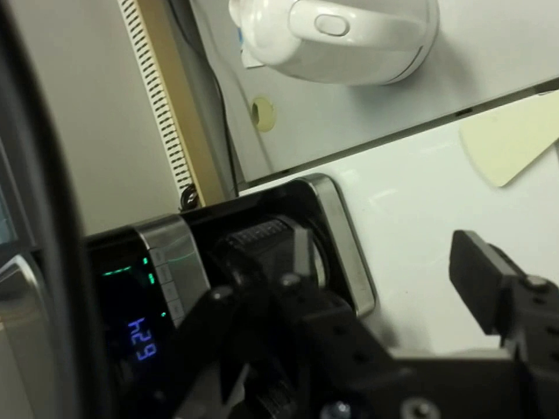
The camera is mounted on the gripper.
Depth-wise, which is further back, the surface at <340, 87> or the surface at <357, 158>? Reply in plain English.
Between the surface at <340, 87> and the surface at <357, 158>, the more distant from the lens is the surface at <340, 87>.

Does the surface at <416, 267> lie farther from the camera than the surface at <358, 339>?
yep

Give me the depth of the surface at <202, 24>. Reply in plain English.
The photo places the surface at <202, 24> at a depth of 0.821 metres.

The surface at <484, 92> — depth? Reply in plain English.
The depth of the surface at <484, 92> is 0.480 metres.

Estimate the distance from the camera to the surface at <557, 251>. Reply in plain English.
The camera sees the surface at <557, 251> at a depth of 0.366 metres.

